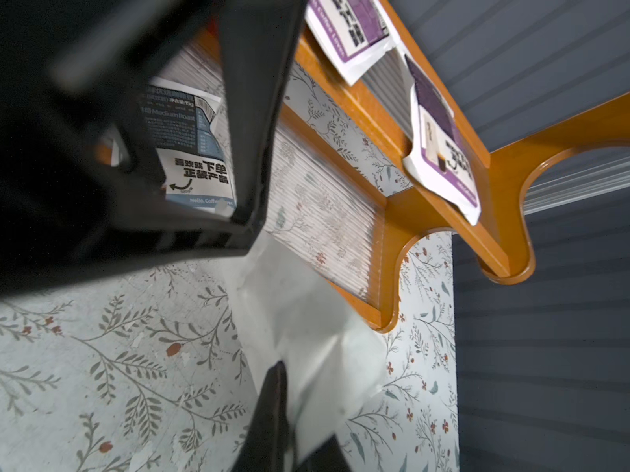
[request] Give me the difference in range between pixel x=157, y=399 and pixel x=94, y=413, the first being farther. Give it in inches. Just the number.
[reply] 0.9
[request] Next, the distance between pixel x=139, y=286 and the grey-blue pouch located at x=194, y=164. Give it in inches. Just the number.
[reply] 3.7
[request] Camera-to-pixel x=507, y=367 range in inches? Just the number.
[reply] 20.3
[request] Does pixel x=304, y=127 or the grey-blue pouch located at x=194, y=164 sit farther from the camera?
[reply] pixel x=304, y=127
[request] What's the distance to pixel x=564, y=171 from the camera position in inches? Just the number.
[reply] 22.6
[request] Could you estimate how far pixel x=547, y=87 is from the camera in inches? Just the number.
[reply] 18.5
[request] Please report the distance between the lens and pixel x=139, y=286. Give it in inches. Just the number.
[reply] 7.3
